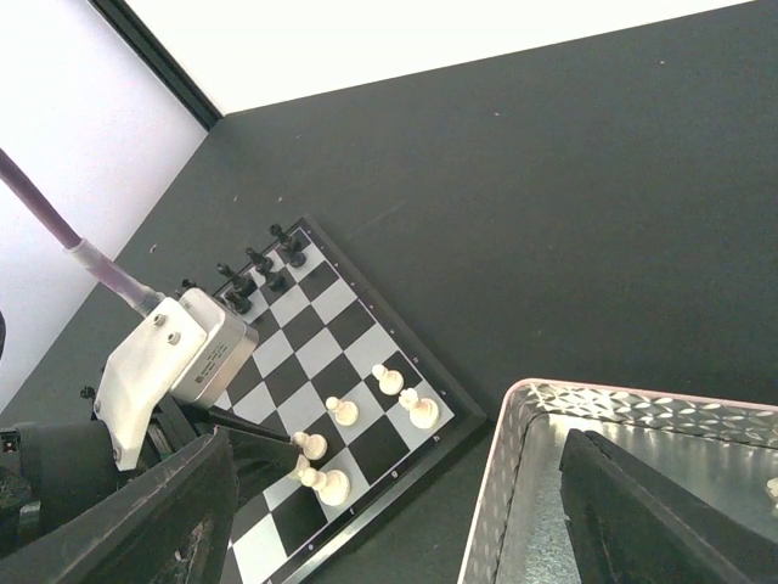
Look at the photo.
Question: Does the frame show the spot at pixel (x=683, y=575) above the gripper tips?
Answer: No.

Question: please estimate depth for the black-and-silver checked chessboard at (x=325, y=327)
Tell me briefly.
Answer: 14 in, roughly.

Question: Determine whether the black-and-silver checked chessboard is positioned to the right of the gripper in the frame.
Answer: no

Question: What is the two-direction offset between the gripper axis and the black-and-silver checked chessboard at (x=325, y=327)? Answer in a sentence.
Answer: It's 2 in to the left and 4 in down in the gripper's frame.

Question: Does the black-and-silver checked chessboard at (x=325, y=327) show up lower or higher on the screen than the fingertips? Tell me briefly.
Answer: The black-and-silver checked chessboard at (x=325, y=327) is higher in the photo.

